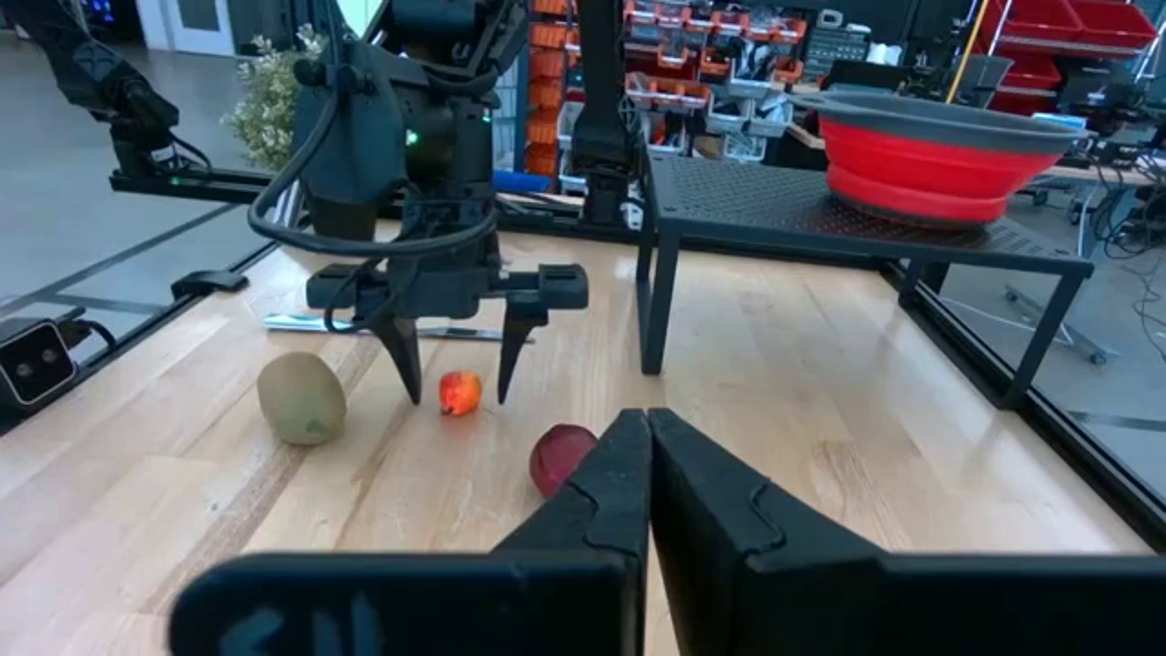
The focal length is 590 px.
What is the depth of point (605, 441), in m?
0.09
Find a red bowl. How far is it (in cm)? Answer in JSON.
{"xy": [933, 161], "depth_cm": 41.8}
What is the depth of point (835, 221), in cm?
45.9
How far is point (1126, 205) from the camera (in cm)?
237.3
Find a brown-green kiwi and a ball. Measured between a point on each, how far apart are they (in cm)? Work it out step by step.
Brown-green kiwi: pixel (301, 392), depth ≈ 36.1 cm
Ball: pixel (565, 445), depth ≈ 34.3 cm
Gap across the image ≈ 16.6 cm
Depth gap = 36.1 − 34.3 = 1.8 cm
Straight-line distance = √(gap across the image² + depth gap²) = √(16.6² + 1.8²) = 16.7 cm
